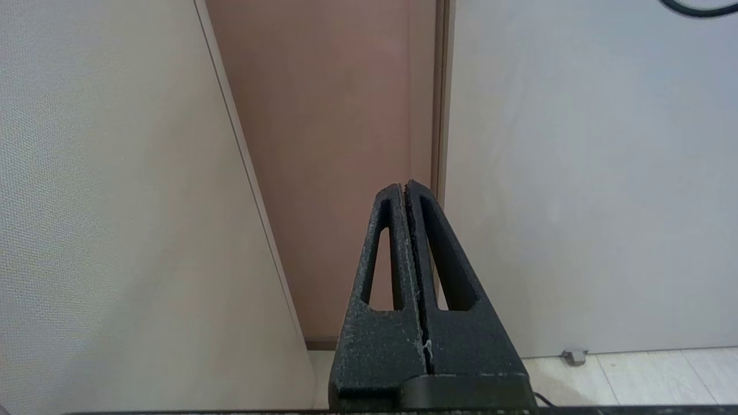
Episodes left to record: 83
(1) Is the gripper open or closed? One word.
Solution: Closed
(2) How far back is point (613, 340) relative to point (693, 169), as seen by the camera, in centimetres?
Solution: 25.1 cm
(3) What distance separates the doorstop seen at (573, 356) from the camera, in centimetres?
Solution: 81.6 cm
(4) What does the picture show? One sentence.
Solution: A black two-fingered gripper points toward a pinkish-brown door-like panel between pale walls or panels.
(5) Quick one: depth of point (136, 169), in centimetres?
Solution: 29.3 cm
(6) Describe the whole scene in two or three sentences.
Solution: A black gripper with slotted, tapering fingers rises from the bottom of the view, holding nothing. Behind it is a pinkish-brown panel, with a textured off-white surface on the left and a plain pale panel on the right. A strip of light wood-look floor shows at the lower right, with a small grey fitting at the panel's base, and part of a dark cable is in the top right corner.
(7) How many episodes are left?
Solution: 83 episodes
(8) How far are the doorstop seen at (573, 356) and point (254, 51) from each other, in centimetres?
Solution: 86.9 cm
